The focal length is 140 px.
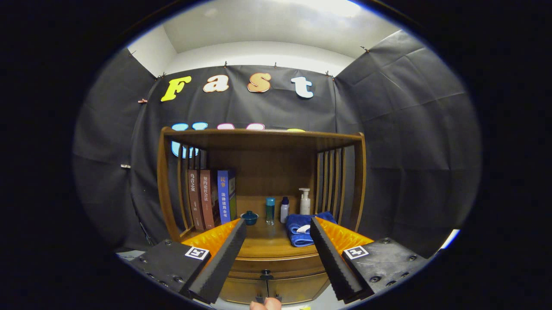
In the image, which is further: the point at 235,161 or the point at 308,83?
the point at 308,83

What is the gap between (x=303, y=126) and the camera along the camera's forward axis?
103.9cm

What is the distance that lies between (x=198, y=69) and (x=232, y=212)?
1467 mm

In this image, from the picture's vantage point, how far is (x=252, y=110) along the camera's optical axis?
981 mm

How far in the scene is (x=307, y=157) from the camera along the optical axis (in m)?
0.680

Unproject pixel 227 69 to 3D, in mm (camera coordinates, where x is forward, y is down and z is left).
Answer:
(975, -975, 485)

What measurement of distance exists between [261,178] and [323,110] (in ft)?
2.822

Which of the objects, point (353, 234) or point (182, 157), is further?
point (182, 157)

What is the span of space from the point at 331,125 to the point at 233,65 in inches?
44.35

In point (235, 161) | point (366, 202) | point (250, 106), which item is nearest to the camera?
point (235, 161)

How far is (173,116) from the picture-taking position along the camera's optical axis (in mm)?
867

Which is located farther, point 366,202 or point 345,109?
point 345,109

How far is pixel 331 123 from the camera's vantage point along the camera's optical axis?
42.69 inches

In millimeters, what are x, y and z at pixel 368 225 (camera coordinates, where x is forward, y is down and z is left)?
(735, 518, -613)

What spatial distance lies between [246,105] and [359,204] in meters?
1.016

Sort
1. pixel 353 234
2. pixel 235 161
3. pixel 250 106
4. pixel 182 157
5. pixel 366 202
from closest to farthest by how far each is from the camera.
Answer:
pixel 353 234 → pixel 182 157 → pixel 235 161 → pixel 366 202 → pixel 250 106

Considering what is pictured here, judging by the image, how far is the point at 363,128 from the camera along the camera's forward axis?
0.886m

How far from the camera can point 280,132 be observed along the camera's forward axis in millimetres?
318

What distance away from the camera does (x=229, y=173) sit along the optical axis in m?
0.486

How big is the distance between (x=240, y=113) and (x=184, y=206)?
0.830 metres

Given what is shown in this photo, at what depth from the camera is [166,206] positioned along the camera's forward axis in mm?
257

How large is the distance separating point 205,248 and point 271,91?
1.180 m

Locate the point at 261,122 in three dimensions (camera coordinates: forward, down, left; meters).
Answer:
(0.987, -0.315, 0.136)
